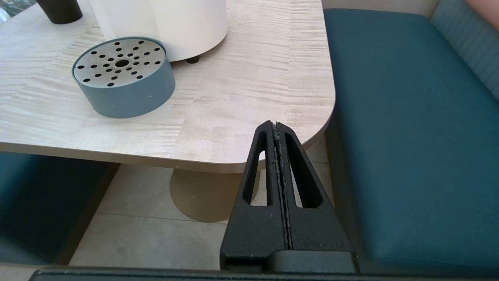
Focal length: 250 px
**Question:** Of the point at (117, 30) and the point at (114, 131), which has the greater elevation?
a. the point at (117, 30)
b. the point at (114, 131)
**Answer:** a

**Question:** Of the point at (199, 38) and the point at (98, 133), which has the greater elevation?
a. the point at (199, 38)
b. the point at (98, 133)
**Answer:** a

